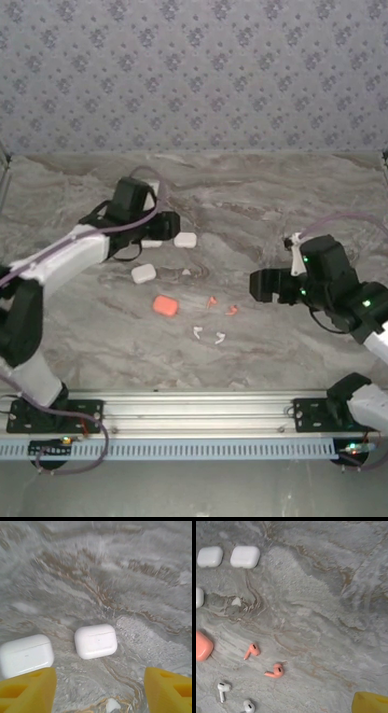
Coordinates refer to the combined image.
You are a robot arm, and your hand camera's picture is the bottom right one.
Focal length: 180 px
Only counting the approach direction, the pink case at pixel (199, 645) is forward of the fingertip plane by 224 mm.
Relative to the jaws, the side-to-side position of the pink case at pixel (199, 645) is 129 mm to the left.
